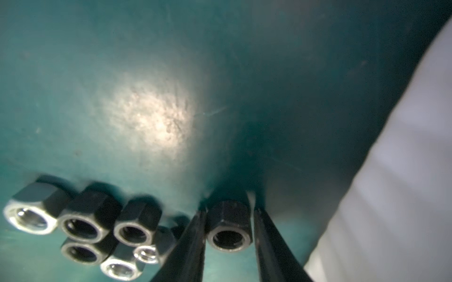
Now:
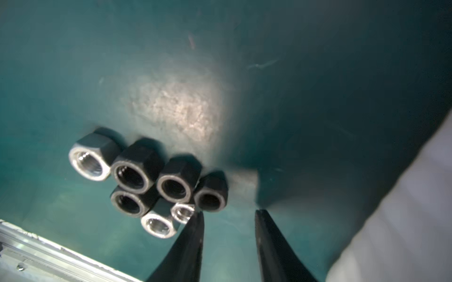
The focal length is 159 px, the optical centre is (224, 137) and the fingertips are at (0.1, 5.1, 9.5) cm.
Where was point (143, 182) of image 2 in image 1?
[96, 232]
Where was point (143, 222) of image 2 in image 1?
[103, 268]
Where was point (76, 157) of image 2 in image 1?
[13, 214]
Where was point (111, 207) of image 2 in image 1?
[63, 258]
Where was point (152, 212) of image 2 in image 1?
[112, 257]
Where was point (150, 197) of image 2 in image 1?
[107, 243]
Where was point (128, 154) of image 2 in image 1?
[76, 206]
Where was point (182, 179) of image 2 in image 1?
[140, 225]
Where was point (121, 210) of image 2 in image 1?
[75, 260]
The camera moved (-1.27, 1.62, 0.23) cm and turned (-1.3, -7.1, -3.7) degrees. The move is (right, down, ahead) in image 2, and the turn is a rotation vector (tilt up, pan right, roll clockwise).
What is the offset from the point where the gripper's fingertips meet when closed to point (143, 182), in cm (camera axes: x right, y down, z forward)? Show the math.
In image 1: (96, 232)
Lens distortion: small, but non-square pixels can throw off triangulation
Estimated depth ≈ 9.1 cm
Right of the camera ≈ -4.7 cm
Down from the camera ≈ 2.4 cm
From the fingertips = (right, down, depth) - fingertips = (-4.7, 2.4, 9.1) - (0.1, 5.1, 9.5) = (-4.8, -2.7, -0.4) cm
Would the fingertips close on that exact spot? no
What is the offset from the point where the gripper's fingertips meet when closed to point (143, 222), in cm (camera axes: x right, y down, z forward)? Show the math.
In image 1: (103, 268)
Lens distortion: small
With the camera's turn undone = (103, 268) rotated by (1.3, 7.1, 3.7) degrees = (126, 245)
Parallax in y = 245 - 222 = 23 px
Pixels from centre = 245 - 137 = 108 px
Depth = (focal length * move down - pixels from centre * move ahead) / parallax = (159 * 1.62 - 108 * 0.23) / 23 = (257.58 - 24.84) / 23 = 232.74 / 23 = 10.1 cm
Right of the camera ≈ -5.2 cm
Down from the camera ≈ 5.1 cm
From the fingertips = (right, down, depth) - fingertips = (-5.2, 5.1, 10.1) - (0.1, 5.1, 9.5) = (-5.3, 0.0, 0.6) cm
Would the fingertips close on that exact spot? no
